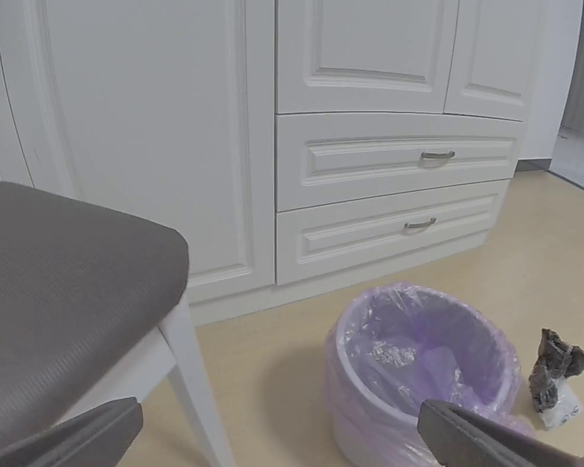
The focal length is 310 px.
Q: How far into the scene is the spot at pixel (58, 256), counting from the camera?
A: 0.153 metres
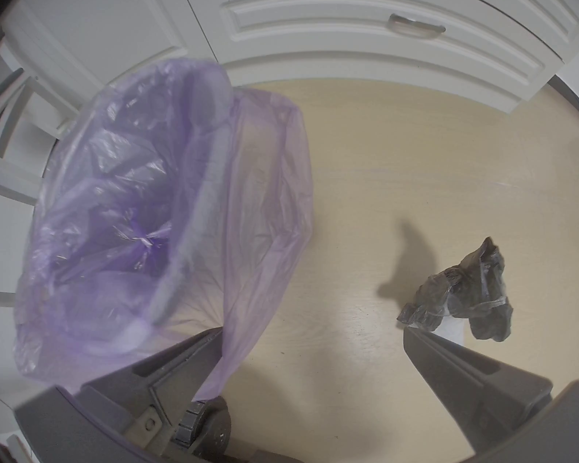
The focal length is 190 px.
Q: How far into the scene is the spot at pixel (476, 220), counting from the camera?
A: 0.260 metres
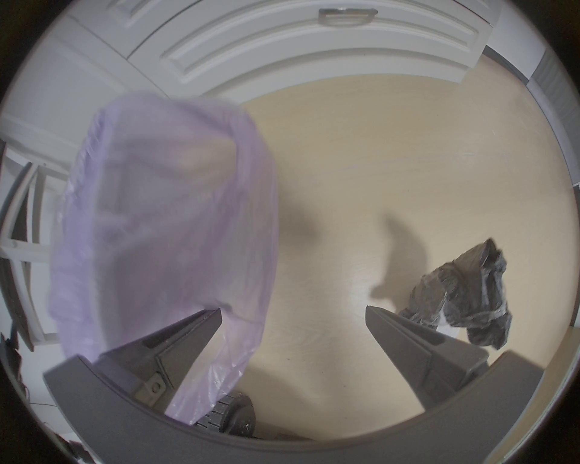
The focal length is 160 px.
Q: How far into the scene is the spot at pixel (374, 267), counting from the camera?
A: 0.225 metres
